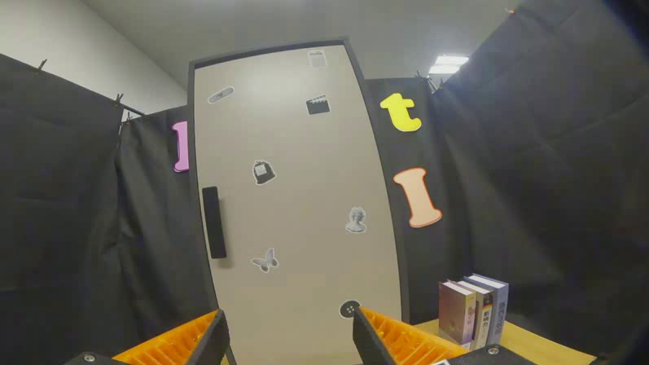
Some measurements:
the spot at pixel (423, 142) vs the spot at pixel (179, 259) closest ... spot at pixel (179, 259)
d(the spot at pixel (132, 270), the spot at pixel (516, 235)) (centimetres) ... 172.7
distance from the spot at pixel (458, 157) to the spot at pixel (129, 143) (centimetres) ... 174.1
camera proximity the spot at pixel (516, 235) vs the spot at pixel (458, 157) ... spot at pixel (516, 235)
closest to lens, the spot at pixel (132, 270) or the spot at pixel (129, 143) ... spot at pixel (132, 270)
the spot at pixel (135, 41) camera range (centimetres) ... 178.0
